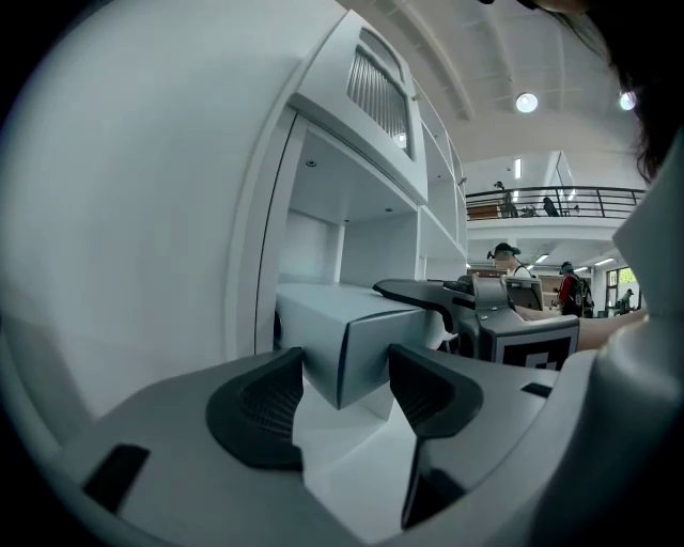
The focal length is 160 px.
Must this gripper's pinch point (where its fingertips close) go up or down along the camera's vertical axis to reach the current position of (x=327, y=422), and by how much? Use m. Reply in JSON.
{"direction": "down", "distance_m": 0.281}

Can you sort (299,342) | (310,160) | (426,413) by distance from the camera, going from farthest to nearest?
1. (310,160)
2. (299,342)
3. (426,413)

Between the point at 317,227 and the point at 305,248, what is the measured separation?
7.2 cm

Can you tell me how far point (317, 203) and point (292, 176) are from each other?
0.207m

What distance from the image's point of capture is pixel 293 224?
0.381 meters

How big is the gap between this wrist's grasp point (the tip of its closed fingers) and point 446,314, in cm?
9.5

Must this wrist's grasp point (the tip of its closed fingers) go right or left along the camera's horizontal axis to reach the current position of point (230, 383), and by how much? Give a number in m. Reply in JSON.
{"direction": "left", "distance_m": 0.049}

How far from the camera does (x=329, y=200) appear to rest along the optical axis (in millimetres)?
313

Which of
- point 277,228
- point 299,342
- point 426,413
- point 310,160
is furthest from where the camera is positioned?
point 310,160

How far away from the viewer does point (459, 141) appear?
3369 millimetres

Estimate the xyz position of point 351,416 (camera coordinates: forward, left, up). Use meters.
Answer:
(0.307, -0.019, -0.340)

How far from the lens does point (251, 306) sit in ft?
0.392

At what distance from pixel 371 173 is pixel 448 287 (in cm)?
18.4

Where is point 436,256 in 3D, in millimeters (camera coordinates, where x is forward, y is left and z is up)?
(838, -529, 88)

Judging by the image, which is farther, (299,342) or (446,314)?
(446,314)

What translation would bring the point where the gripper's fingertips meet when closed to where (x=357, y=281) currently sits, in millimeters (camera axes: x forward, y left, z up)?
(305, -30, 30)

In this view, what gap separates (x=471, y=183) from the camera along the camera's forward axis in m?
3.760

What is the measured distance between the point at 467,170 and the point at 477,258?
273.0cm

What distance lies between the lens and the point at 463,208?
784mm

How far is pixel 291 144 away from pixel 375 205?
0.219m

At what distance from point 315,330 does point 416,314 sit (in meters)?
0.070

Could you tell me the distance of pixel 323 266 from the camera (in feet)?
1.476

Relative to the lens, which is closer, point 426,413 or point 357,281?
point 426,413

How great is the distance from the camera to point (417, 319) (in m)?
0.109

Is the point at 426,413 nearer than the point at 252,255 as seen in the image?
Yes

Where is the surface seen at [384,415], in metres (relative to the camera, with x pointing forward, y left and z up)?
(0.304, -0.098, -0.340)

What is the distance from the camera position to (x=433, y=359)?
0.062 m
